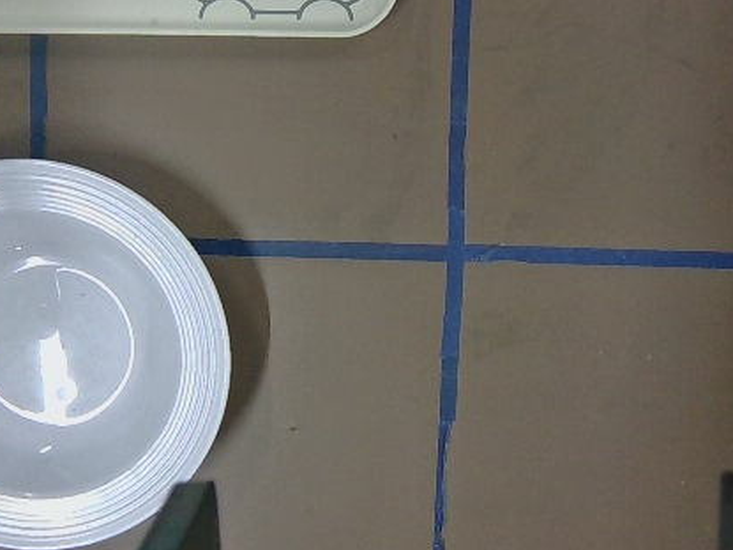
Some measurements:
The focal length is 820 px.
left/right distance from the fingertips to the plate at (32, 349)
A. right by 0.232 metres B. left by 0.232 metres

B

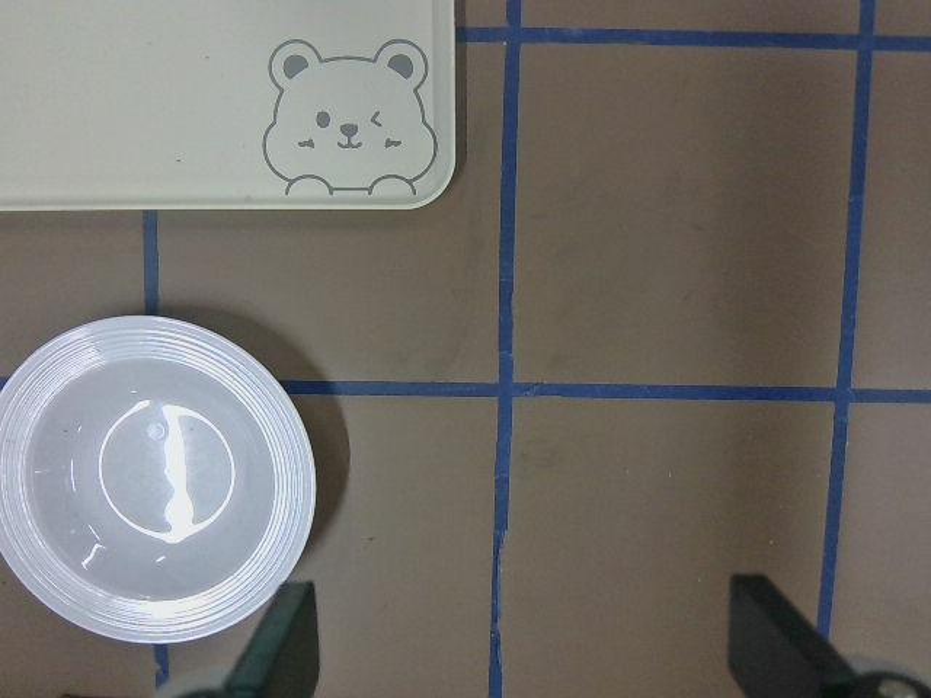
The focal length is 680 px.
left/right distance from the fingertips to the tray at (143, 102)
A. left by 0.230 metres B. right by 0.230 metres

A

